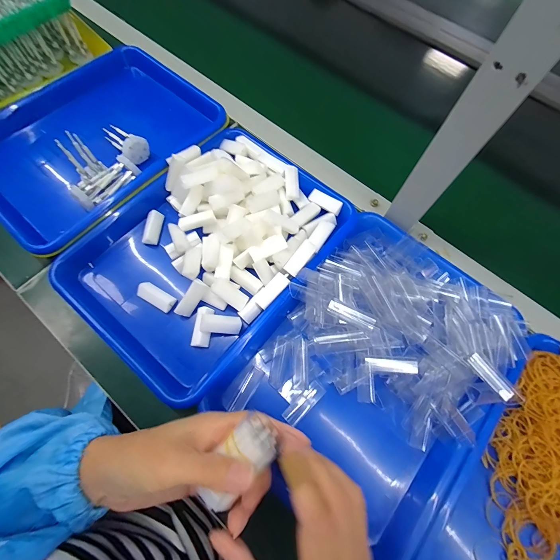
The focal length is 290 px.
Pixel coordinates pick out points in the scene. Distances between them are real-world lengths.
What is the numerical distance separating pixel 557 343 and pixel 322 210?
32.1 centimetres

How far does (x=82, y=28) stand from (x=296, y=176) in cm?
44.6

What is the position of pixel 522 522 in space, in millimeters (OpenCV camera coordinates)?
(242, 242, 288)

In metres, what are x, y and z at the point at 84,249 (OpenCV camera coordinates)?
(-0.249, -0.039, 0.368)

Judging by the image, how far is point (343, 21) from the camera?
4.883 feet

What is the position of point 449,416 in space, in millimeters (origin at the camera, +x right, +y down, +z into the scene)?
(179, 144, 305)

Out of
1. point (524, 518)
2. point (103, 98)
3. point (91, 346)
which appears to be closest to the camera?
point (524, 518)

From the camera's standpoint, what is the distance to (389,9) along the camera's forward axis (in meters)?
1.348

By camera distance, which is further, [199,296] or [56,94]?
[56,94]

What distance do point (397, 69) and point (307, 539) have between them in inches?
77.61

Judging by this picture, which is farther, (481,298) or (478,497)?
(481,298)

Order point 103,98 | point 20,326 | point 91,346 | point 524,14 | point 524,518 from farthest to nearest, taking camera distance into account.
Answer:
point 20,326
point 103,98
point 91,346
point 524,518
point 524,14

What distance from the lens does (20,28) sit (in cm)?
41.6

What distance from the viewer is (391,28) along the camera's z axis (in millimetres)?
1428

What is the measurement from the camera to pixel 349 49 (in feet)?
5.187

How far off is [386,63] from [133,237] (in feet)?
5.833

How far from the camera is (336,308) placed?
309mm

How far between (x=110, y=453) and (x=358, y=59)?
202.5 centimetres

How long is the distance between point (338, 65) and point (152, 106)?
1582 mm

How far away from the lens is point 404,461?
31.5 centimetres

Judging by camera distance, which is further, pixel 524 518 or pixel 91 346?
pixel 91 346

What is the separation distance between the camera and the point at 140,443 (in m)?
0.224

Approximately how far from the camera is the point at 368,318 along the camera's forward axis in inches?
12.31
